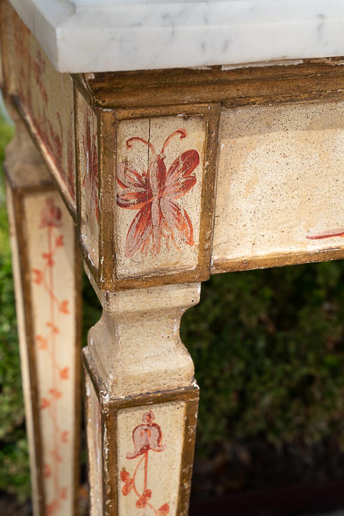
Prompt: Sanity check: how long is the recessed panel at (158,194) really in inches?
Response: 4.3 inches

Prompt: Let's figure out how wide the recessed panel at (158,194) is. I need it in inches.
Response: 2.3 inches

Prompt: In this image, is the carved corner block at (146,193) narrower than 6 inches? Answer yes or no.
Response: yes

